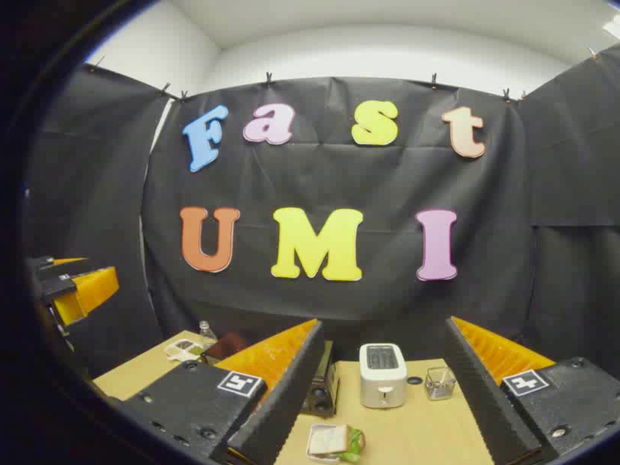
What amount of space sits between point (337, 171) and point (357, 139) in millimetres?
175

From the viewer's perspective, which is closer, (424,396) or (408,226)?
(424,396)

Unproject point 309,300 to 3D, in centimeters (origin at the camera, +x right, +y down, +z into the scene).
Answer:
(-1.2, 29.4, 90.0)

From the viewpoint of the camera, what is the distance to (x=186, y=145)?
3.192ft

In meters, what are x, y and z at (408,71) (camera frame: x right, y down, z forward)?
(0.408, -0.900, 0.860)

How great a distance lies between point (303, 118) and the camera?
95.3cm

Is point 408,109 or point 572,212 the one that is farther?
point 408,109

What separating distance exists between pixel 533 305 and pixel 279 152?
126.7cm

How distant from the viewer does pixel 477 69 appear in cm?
75.4

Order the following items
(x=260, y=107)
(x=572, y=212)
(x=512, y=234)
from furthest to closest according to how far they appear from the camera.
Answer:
(x=260, y=107) > (x=512, y=234) > (x=572, y=212)

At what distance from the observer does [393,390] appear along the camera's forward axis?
1.529 ft

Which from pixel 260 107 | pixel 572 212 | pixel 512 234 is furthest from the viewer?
pixel 260 107

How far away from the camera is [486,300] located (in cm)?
72.6

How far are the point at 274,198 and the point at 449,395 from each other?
0.996 m

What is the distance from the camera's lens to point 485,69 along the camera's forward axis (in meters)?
0.740

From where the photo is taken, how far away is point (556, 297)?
1.578 feet

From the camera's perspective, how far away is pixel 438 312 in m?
0.781

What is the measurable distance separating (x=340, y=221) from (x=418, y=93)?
2.449 ft

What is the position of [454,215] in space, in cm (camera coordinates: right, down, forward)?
(52.5, -7.2, 77.7)

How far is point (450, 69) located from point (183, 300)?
1.818 metres

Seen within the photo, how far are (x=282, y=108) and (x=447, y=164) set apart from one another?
2.538ft

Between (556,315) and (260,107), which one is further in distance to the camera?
(260,107)

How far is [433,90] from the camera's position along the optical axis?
0.824m
